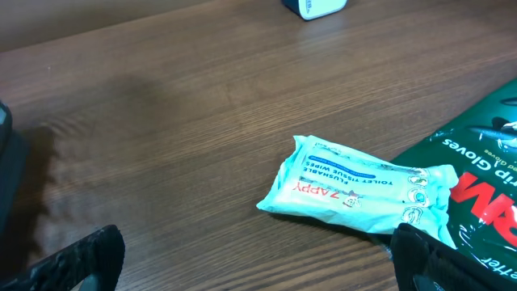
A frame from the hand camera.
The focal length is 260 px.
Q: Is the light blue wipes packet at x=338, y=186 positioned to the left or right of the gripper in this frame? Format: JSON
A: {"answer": "right"}
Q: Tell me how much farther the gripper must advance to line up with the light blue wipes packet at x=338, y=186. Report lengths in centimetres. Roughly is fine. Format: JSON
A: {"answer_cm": 8}
